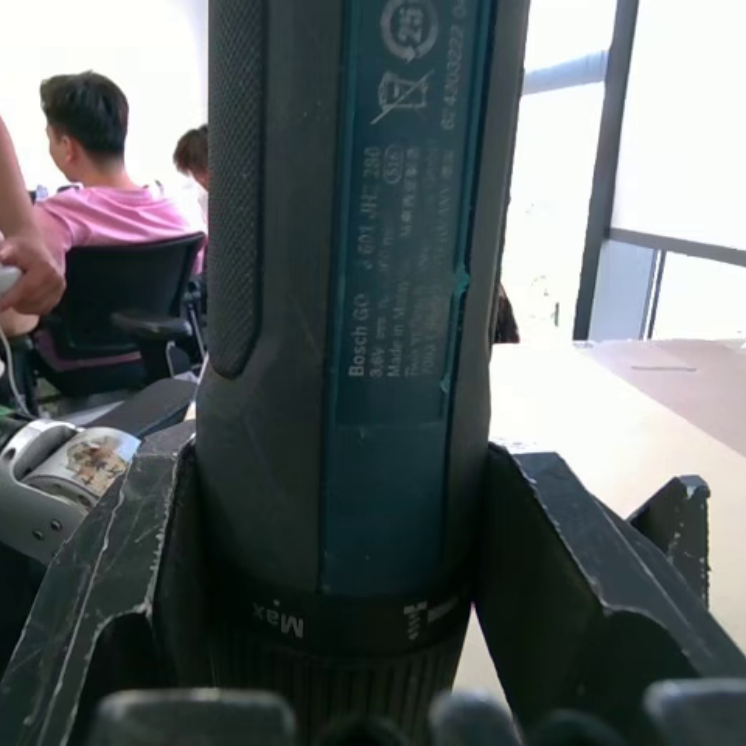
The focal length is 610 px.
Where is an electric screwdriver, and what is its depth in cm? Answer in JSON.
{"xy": [362, 117], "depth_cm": 5.9}
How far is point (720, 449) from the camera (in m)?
0.43
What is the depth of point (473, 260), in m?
0.06
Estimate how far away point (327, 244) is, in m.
0.06
